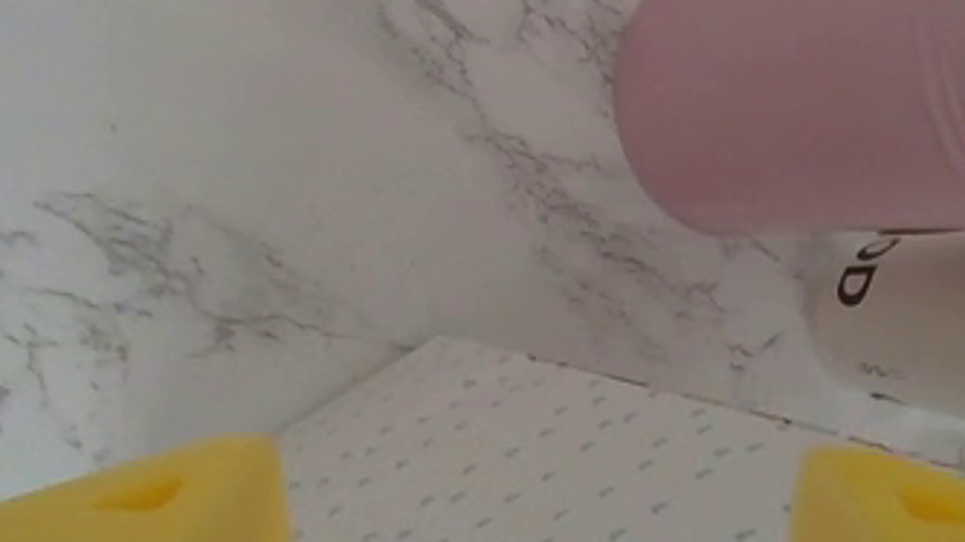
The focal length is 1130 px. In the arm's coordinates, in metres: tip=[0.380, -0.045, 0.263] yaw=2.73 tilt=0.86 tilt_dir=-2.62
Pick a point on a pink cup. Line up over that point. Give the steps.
Pink cup: at (804, 82)
Going straight down, the gripper lands at: (19, 366)
Gap right in the image ≈ 0.202 m
Gap up in the image ≈ 0.088 m
Image right, in the arm's axes = (cos(yaw), sin(yaw)) = (cos(2.73), sin(2.73)) = (-0.916, 0.400)
Image up, in the arm's axes = (-sin(yaw), cos(yaw)) = (-0.400, -0.916)
Move = gap right × image right + gap up × image up = 0.202 × (-0.916, 0.400) + 0.088 × (-0.400, -0.916) = (-0.220, 0.000) m
Target = tip + move = (0.380, -0.045) + (-0.220, 0.000) = (0.160, -0.045) m
Length of the move = √((-0.220)² + 0.000²) = 0.220 m
Lined up before the move (within 0.02 m)? 0.220 ≥ 0.02, so no
